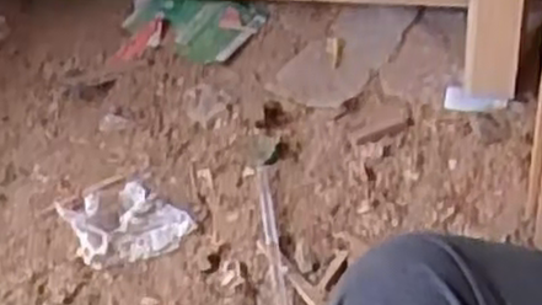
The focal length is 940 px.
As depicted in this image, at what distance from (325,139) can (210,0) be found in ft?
0.852

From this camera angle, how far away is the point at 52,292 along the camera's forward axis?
33.88 inches

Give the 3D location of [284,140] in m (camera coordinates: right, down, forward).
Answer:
(0.014, -0.012, 0.977)

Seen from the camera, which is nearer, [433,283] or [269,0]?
[433,283]

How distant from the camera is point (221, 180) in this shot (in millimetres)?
942

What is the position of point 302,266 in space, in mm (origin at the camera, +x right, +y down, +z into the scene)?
(29, 104, 853)

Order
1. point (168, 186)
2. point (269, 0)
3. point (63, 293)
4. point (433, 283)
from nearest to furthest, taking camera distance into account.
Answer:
point (433, 283)
point (63, 293)
point (168, 186)
point (269, 0)

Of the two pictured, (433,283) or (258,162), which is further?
(258,162)

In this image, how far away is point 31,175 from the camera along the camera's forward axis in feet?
3.206

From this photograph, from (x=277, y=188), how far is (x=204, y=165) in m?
0.081

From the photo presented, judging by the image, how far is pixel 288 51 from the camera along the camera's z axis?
1.081 meters

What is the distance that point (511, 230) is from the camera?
871mm

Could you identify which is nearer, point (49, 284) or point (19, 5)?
point (49, 284)

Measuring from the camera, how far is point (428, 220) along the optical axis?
884 millimetres

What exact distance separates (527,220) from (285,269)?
0.230 m

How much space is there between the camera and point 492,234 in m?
0.874

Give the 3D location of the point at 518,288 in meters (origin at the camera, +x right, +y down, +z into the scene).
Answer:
(0.132, 0.072, 0.497)

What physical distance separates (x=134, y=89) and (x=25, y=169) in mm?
154

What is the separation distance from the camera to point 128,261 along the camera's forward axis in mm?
872

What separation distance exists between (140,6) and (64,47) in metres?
0.105

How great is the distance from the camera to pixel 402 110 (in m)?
0.996

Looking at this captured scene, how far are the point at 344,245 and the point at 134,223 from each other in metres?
0.203

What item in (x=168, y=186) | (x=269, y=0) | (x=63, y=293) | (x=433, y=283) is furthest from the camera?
(x=269, y=0)
